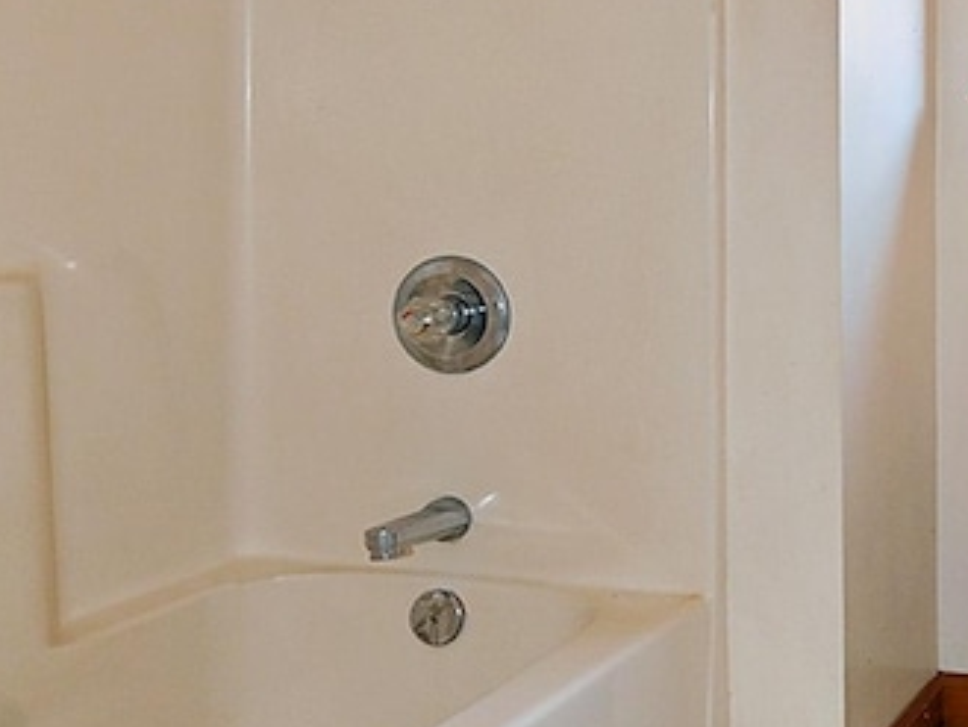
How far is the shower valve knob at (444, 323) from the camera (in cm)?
310.0
